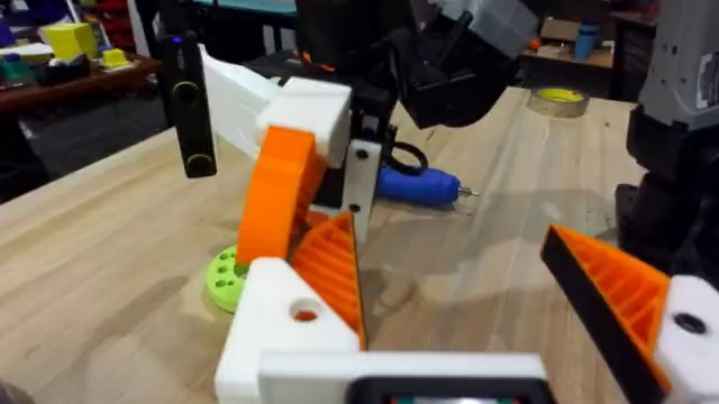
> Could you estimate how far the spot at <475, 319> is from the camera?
0.365 m
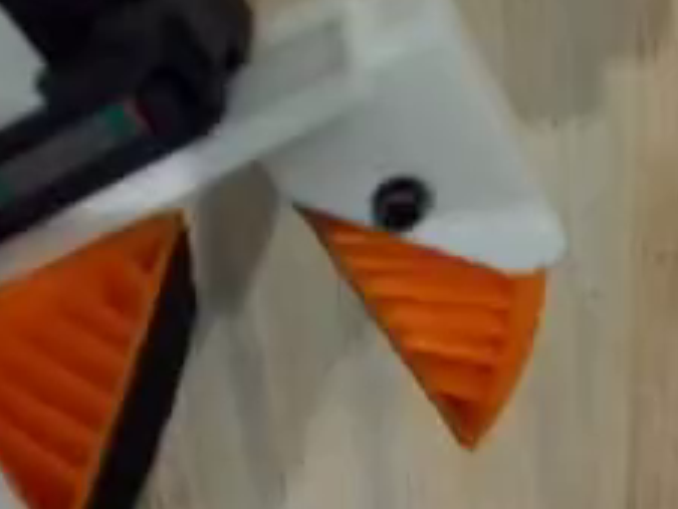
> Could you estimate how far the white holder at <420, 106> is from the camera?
0.181 m
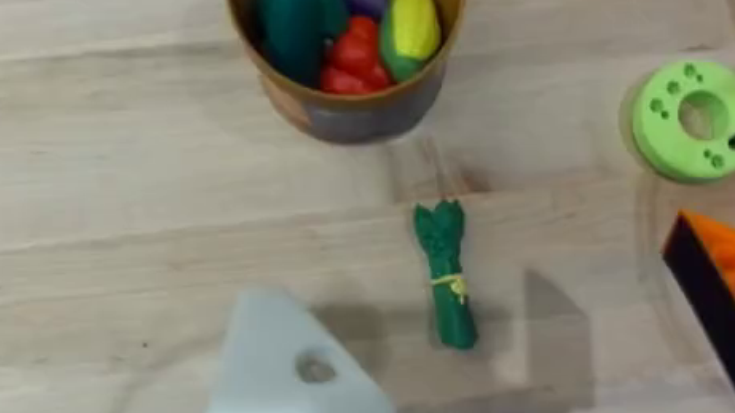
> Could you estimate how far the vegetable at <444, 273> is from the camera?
0.400 m
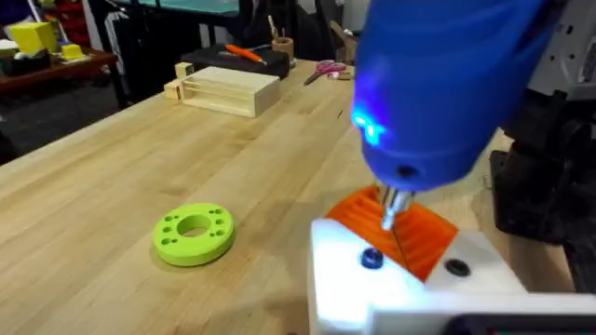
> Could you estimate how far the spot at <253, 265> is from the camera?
0.364 m
